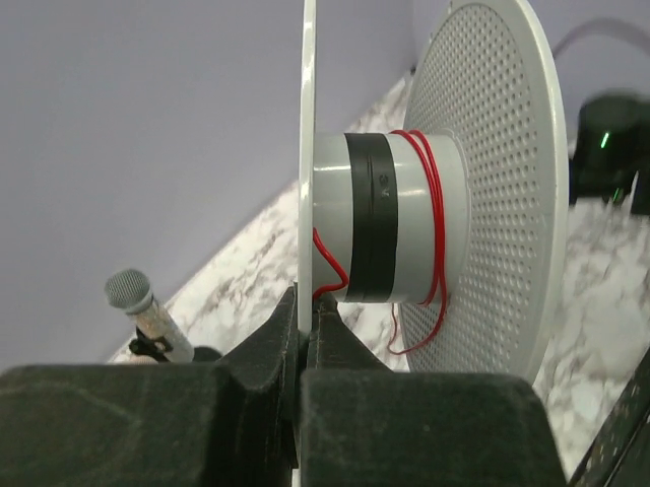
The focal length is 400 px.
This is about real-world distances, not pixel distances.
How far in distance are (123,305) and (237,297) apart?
0.348m

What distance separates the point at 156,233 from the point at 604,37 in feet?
2.851

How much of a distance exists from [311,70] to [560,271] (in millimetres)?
81

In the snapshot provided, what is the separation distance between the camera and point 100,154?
585mm

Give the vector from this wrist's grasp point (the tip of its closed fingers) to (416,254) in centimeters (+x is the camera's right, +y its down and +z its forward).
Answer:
(4.1, -1.6, 0.7)

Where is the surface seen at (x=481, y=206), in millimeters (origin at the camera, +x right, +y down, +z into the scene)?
(53, -14, 136)

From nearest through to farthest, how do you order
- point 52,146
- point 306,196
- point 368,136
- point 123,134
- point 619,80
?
point 306,196
point 368,136
point 52,146
point 123,134
point 619,80

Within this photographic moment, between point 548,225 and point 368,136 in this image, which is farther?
point 368,136

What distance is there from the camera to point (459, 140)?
0.154 m

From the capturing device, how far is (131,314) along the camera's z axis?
459mm

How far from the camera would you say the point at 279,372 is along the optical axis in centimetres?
7.5

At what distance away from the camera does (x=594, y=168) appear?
0.428 m

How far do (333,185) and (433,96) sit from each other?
6.9 centimetres

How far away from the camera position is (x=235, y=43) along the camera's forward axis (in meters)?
0.649

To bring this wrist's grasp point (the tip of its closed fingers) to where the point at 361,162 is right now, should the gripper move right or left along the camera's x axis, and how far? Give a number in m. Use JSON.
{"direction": "right", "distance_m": 0.019}

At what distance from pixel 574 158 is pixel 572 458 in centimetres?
39.5

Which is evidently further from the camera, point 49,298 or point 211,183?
point 211,183

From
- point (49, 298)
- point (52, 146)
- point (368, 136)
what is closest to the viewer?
point (368, 136)

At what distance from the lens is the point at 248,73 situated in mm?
696

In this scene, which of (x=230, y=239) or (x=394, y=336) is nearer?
(x=394, y=336)

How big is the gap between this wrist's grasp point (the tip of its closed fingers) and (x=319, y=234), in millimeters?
24

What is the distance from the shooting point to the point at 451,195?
0.492ft

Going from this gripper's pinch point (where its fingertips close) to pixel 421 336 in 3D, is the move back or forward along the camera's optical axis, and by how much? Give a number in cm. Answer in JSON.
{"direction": "forward", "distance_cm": 4.5}

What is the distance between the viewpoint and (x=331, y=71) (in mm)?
836

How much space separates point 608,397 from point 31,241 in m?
0.858

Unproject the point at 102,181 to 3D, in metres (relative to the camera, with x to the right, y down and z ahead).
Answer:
(-0.347, -0.103, 0.607)

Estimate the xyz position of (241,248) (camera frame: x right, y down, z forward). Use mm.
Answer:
(-185, -1, 851)
